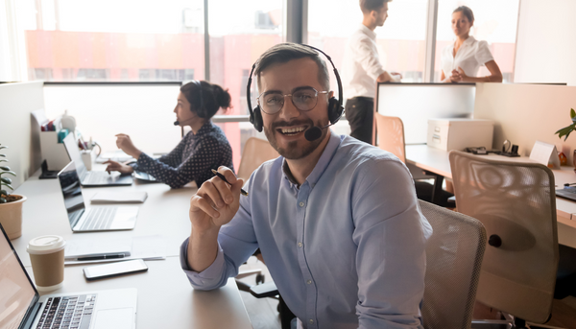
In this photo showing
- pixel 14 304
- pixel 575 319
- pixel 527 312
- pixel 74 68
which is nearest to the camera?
pixel 14 304

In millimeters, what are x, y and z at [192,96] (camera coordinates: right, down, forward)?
(-504, -360, 2348)

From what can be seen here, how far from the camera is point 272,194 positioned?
1121 mm

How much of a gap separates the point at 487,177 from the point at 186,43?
10.7 feet

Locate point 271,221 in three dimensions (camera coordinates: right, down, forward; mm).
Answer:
(-42, 141, 1110)

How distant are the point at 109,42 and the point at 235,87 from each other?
47.2 inches

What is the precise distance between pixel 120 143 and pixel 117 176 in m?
0.20

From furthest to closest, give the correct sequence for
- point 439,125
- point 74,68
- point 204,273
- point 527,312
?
point 74,68 > point 439,125 > point 527,312 > point 204,273

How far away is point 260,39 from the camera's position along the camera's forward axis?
4.31 meters

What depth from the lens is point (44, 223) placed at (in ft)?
5.20

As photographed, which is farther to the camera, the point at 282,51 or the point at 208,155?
the point at 208,155

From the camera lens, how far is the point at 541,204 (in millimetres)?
1472

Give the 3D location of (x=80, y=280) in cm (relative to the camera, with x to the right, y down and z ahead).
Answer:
(-52, 29, 112)

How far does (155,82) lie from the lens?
3160mm

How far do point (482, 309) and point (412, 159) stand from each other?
950 mm

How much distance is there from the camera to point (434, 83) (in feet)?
10.6

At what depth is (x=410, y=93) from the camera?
324cm

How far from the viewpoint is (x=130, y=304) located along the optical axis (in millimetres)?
988

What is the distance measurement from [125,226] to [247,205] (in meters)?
0.60

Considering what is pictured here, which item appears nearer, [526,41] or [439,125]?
[439,125]

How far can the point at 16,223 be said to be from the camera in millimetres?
1416

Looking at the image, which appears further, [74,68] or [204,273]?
[74,68]

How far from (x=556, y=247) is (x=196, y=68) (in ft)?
11.4
